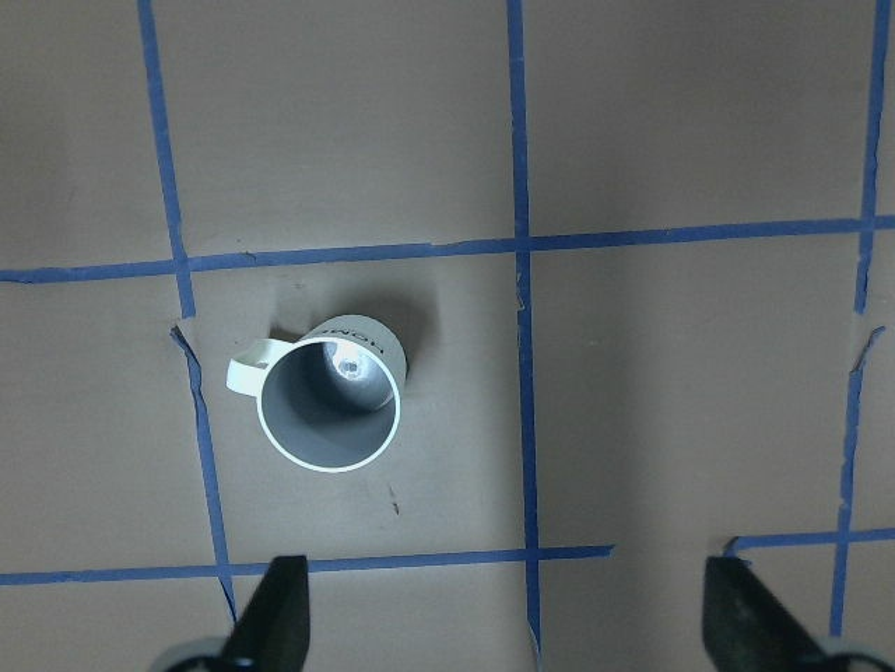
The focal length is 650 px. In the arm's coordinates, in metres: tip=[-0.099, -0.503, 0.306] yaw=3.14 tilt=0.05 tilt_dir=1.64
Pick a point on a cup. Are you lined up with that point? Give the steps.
Cup: pixel (333, 406)
Spot straight below the gripper: (469, 348)
Offset right in the picture ≈ -0.099 m
Offset up in the picture ≈ -0.038 m
Picture right, in the arm's axes = (cos(yaw), sin(yaw)) = (cos(3.14), sin(3.14)) = (-1.000, 0.002)
Picture up, in the arm's axes = (-sin(yaw), cos(yaw)) = (-0.002, -1.000)
Move = offset right × picture right + offset up × picture up = -0.099 × (-1.000, 0.002) + (-0.038) × (-0.002, -1.000) = (0.099, 0.038) m
Target = tip + move = (-0.099, -0.503) + (0.099, 0.038) = (0.000, -0.465) m
Distance to move = √(0.099² + 0.038²) = 0.106 m
Lined up (within 0.02 m)? 0.106 ≥ 0.02, so no
